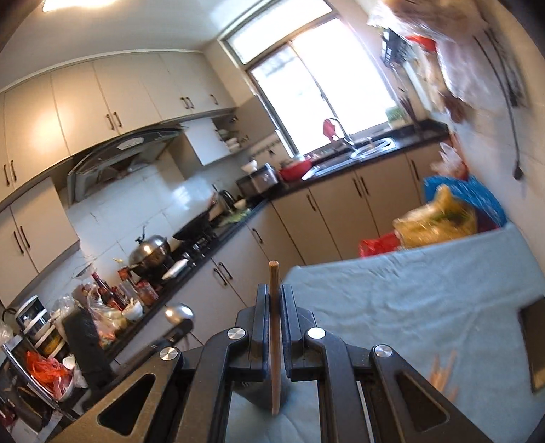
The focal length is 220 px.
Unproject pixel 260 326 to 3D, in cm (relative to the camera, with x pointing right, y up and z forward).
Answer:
(-0.5, -4.5, 8.5)

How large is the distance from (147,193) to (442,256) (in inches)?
69.98

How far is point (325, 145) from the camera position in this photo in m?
1.96

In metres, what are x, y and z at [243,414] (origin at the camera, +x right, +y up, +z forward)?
(-0.054, -0.356, 0.281)

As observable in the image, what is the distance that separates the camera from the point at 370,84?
57.55 inches

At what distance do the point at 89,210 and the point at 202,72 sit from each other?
163.9cm

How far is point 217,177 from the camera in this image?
2097mm

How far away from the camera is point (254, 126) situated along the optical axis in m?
2.04

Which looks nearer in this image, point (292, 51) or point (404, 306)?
point (404, 306)

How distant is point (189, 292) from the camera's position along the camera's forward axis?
1021mm

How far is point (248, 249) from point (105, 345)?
106.7 centimetres

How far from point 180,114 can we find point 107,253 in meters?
1.15

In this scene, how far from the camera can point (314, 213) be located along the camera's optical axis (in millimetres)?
1632

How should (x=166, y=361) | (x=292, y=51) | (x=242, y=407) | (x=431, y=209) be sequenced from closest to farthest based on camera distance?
1. (x=166, y=361)
2. (x=242, y=407)
3. (x=431, y=209)
4. (x=292, y=51)

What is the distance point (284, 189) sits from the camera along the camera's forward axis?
1699 mm

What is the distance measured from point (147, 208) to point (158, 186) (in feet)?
0.70

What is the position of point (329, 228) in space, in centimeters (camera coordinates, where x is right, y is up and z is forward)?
(43.9, -4.9, 163.3)

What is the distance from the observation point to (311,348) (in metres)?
0.07

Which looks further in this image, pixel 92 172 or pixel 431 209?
pixel 92 172

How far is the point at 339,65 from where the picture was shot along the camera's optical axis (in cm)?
148.9

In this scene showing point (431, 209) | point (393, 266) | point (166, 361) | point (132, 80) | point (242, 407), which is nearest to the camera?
point (166, 361)

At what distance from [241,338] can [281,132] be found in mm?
2185

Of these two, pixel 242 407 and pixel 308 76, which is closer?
pixel 242 407
